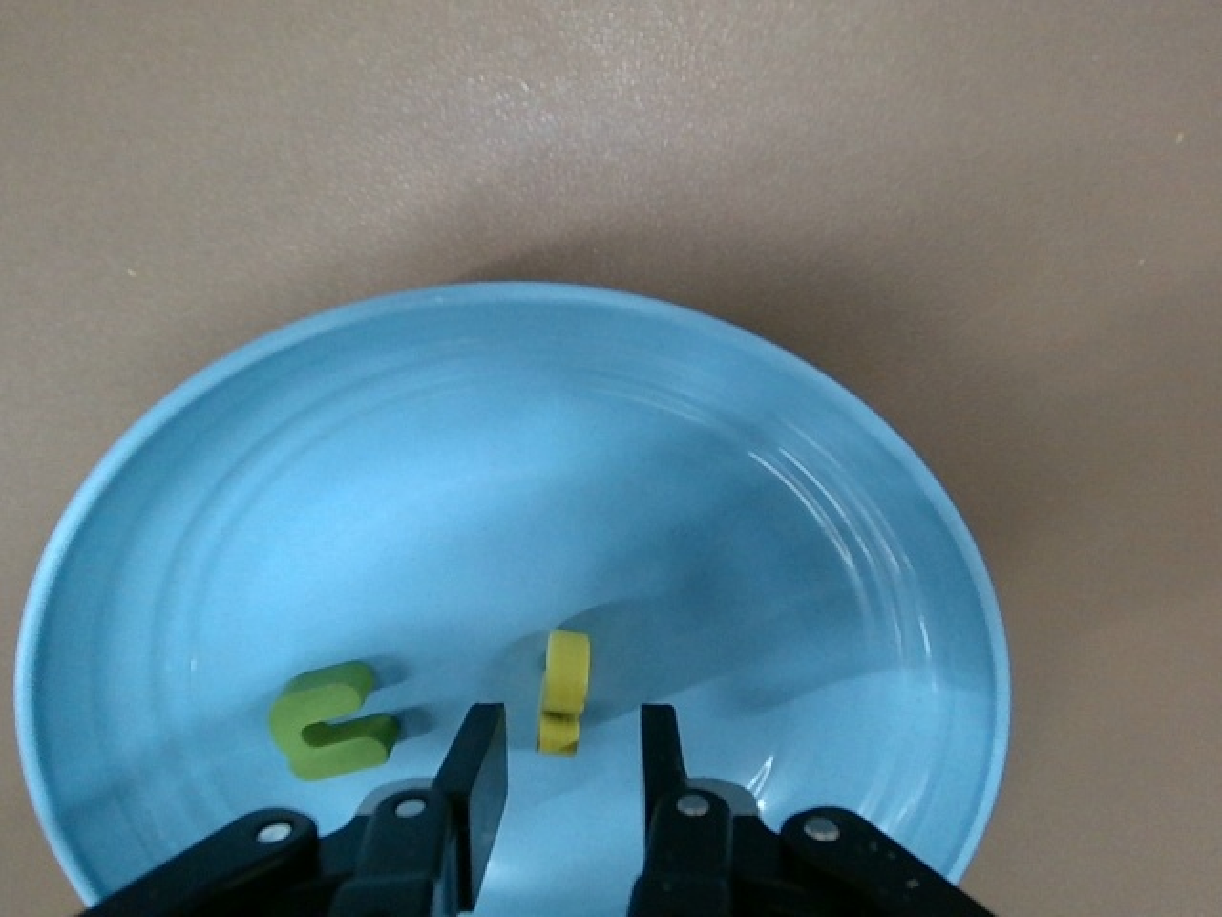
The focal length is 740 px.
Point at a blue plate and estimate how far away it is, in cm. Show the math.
Position in the image: (575, 440)
Opposite edges: (29, 599), (995, 599)
Apparent size = 995 - 29 = 966 px
Actual size ≈ 18.1 cm
Depth = focal length × actual size / apparent size = 740 × 18.1 / 966 = 13.9 cm
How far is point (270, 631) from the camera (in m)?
0.158
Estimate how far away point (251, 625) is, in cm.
15.7
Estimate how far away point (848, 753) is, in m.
0.171
